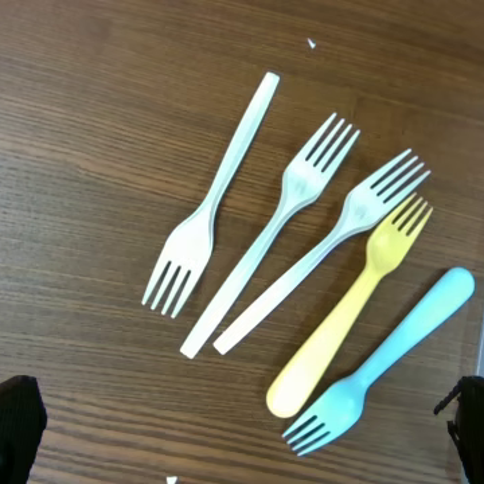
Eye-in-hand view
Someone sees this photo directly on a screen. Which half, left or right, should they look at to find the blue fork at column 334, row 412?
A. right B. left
A. right
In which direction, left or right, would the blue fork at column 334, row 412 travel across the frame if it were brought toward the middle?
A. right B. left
B. left
